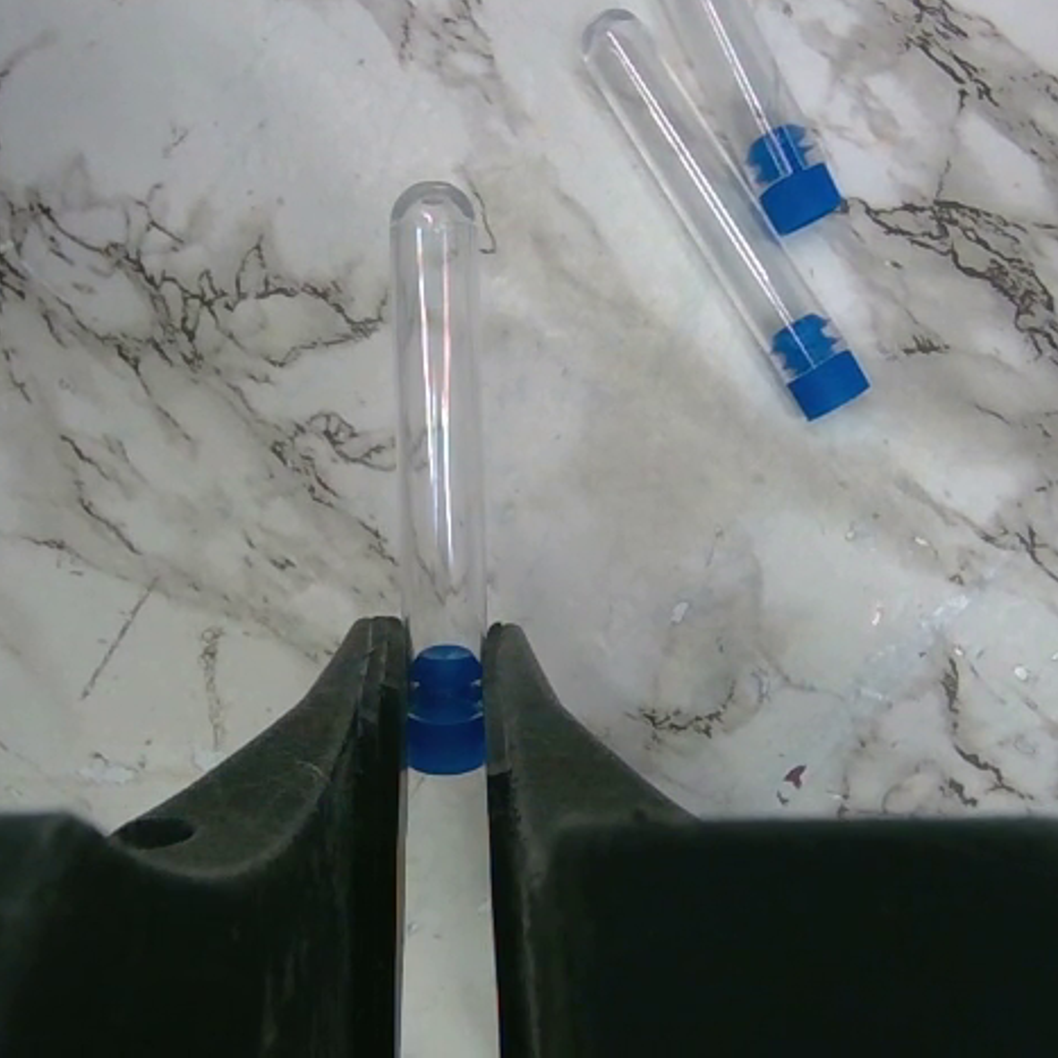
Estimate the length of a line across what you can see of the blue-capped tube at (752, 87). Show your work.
True span ≈ 1.4 cm
Endpoints: (705, 109), (779, 75)
Apparent span = √((779 - 705)² + (109 - 75)²) = 81 px
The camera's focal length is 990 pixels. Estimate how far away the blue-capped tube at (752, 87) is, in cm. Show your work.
Distance from the camera = focal length × true span / apparent span = 990 × 1.4 / 81 = 17.1 cm
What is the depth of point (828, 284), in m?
0.18
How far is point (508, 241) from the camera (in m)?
0.19
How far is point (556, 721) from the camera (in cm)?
10.1
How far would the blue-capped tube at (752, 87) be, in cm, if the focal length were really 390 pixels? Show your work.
Distance from the camera = focal length × true span / apparent span = 390 × 1.4 / 81 = 6.7 cm
